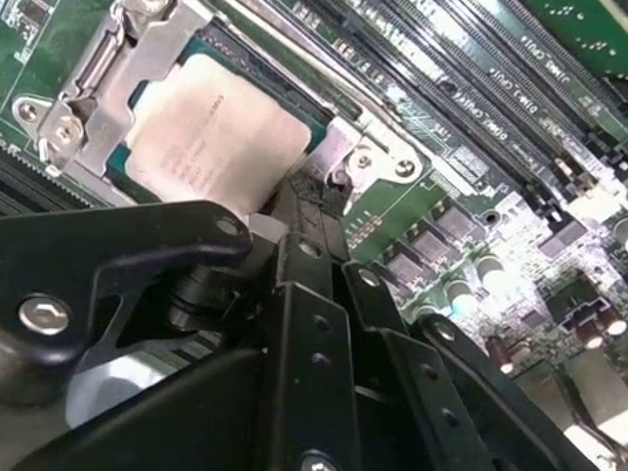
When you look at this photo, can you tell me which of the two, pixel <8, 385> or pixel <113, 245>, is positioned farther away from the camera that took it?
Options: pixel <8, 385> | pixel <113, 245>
pixel <113, 245>
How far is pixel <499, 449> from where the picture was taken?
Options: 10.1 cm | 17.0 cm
10.1 cm
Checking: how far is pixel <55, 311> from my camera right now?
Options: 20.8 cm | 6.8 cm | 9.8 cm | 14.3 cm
6.8 cm
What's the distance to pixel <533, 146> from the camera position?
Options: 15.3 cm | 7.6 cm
15.3 cm
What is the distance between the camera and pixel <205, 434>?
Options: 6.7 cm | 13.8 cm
6.7 cm
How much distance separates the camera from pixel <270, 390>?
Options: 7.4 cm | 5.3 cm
7.4 cm
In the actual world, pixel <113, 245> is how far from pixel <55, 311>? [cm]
2.0 cm
